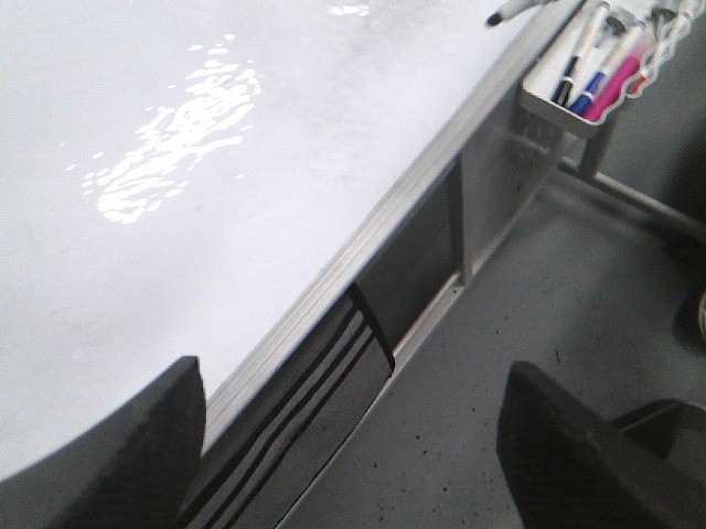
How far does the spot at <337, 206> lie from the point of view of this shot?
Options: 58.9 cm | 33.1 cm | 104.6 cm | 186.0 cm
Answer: 33.1 cm
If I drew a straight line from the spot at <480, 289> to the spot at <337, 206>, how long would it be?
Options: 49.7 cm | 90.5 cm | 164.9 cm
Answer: 90.5 cm
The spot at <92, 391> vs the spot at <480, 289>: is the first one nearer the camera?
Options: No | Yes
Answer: Yes
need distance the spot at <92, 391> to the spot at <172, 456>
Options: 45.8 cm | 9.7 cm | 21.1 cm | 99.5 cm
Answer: 21.1 cm
